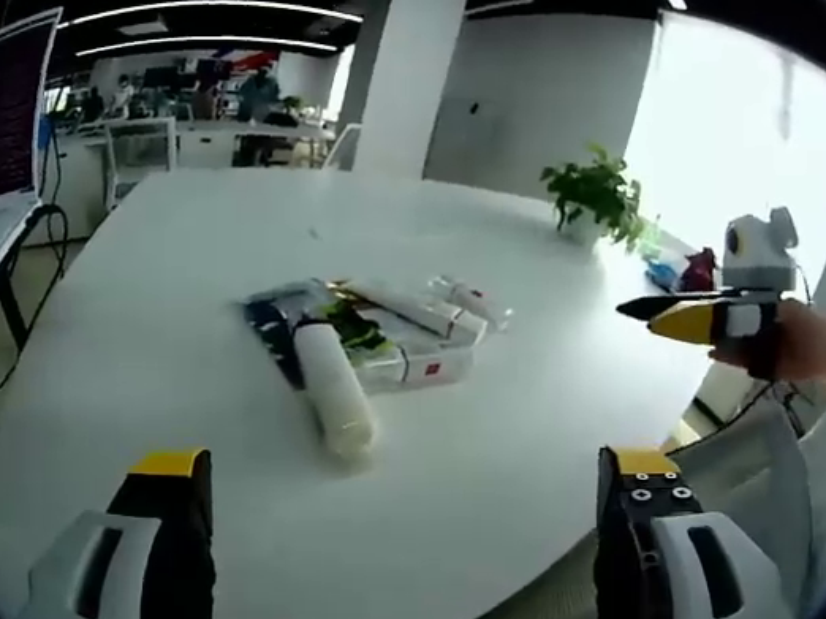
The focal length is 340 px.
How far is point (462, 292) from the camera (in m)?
0.458
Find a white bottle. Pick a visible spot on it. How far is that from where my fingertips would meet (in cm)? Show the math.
Where the fingertips would meet: pixel (399, 429), depth ≈ 12.4 cm
White bottle: pixel (331, 388), depth ≈ 24.9 cm
Ahead = object depth - fingertip depth = 24.9 - 12.4 = 12.5 cm
Right of the fingertips ≈ -5.5 cm
Down from the fingertips ≈ 1.8 cm
Straight-line distance = √(ahead² + right² + down²) = √(12.5² + (-5.5)² + 1.8²) = 13.8 cm
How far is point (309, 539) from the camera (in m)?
0.172
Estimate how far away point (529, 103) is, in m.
2.626
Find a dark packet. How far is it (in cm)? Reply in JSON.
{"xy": [276, 322], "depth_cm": 35.1}
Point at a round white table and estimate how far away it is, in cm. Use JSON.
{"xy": [128, 396], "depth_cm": 21.3}
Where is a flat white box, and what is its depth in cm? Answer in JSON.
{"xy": [423, 360], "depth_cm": 32.0}
